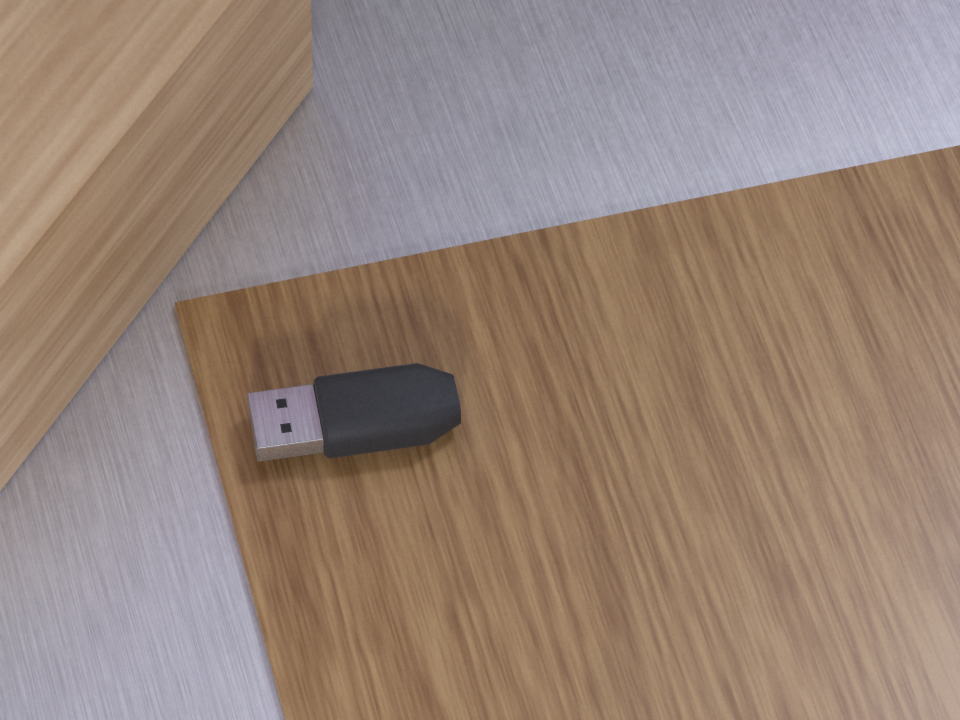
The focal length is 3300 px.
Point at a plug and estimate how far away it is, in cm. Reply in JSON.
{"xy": [355, 413], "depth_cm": 57.7}
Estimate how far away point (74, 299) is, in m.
0.571
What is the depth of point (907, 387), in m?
0.594
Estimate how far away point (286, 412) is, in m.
0.579
